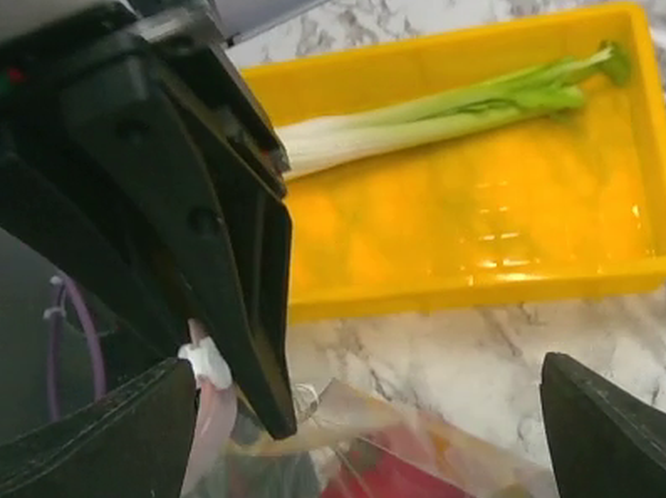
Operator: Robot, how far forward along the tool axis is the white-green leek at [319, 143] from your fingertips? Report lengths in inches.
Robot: about 14.7 in
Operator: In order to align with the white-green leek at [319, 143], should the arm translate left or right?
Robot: left
